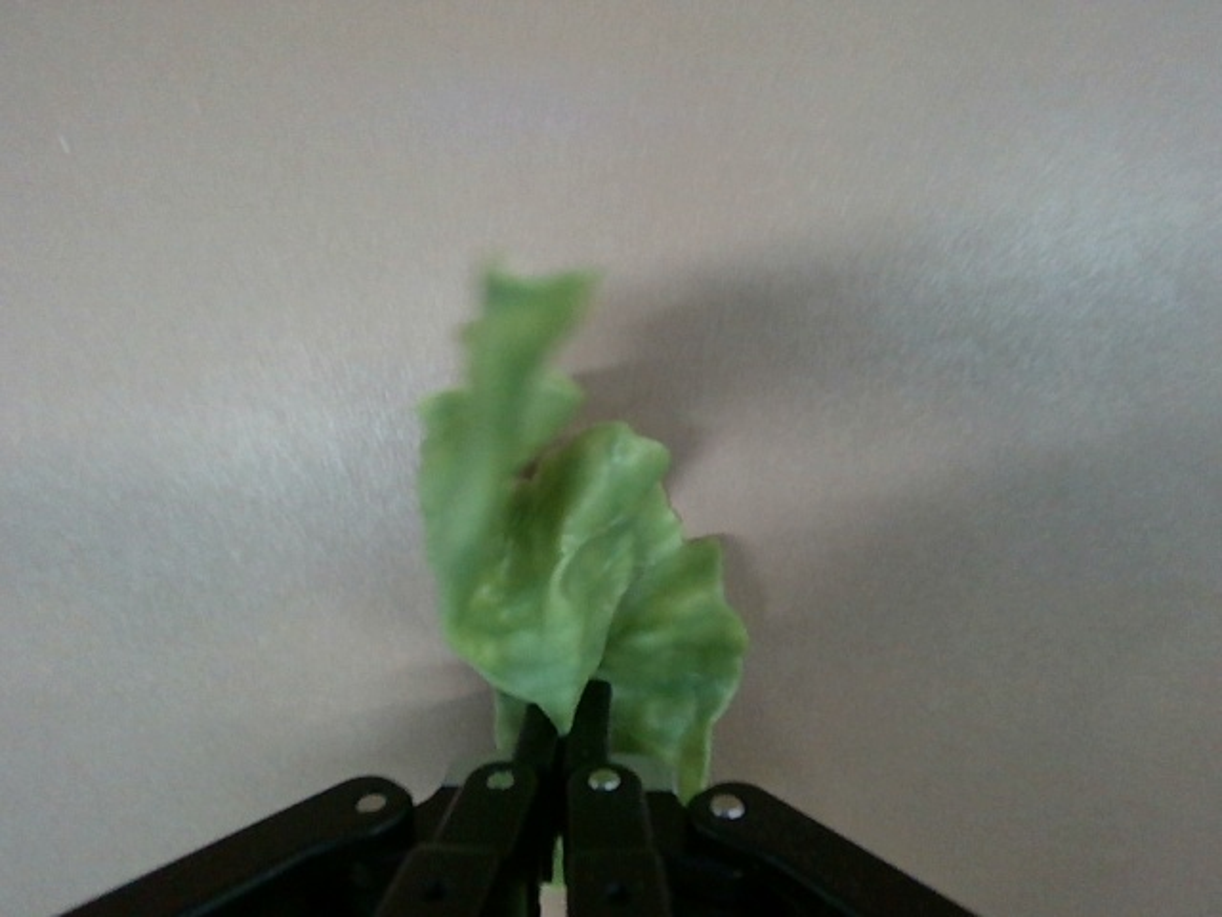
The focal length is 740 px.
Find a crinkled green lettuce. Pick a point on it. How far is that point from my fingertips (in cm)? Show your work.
Where the fingertips would meet: pixel (570, 746), depth ~ 16.4 cm
Crinkled green lettuce: pixel (569, 577), depth ~ 13.8 cm
Ahead = object depth - fingertip depth = 13.8 - 16.4 = -2.6 cm
Right of the fingertips ~ 0.2 cm
Down from the fingertips ~ -4.2 cm
Total distance = sqrt(ahead**2 + right**2 + down**2) = sqrt((-2.6)**2 + 0.2**2 + (-4.2)**2) = 4.9 cm
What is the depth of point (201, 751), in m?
0.161
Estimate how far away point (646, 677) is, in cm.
14.9
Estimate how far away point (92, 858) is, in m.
0.163
